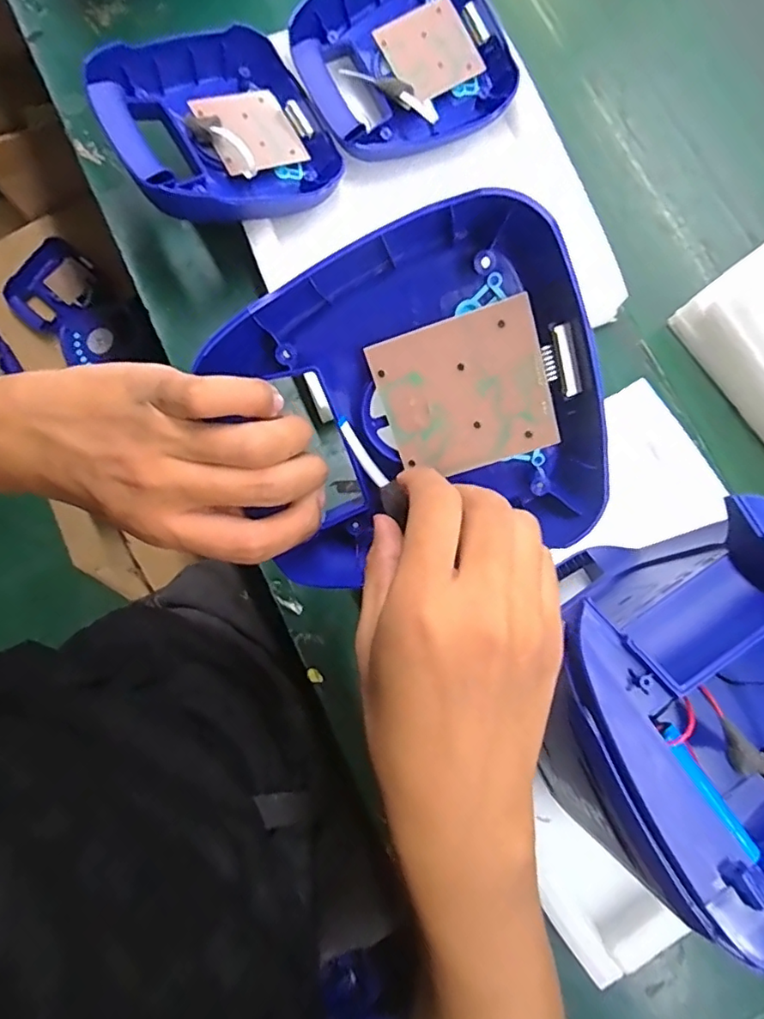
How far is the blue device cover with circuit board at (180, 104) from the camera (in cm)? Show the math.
Edge pixels: (98, 123), (321, 124)
Physical size ≈ 18.7 cm
Size in pixels = √((321 - 98)² + (124 - 123)²) = 223 px
Focal length ≈ 570 px
Distance from the camera = focal length × physical size / size in pixels = 570 × 18.7 / 223 = 47.8 cm
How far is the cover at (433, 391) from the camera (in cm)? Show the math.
Edge pixels: (193, 372), (557, 227)
Physical size ≈ 19.2 cm
Size in pixels = √((557 - 193)² + (372 - 227)²) = 392 px
Distance from the camera = focal length × physical size / size in pixels = 570 × 19.2 / 392 = 27.9 cm
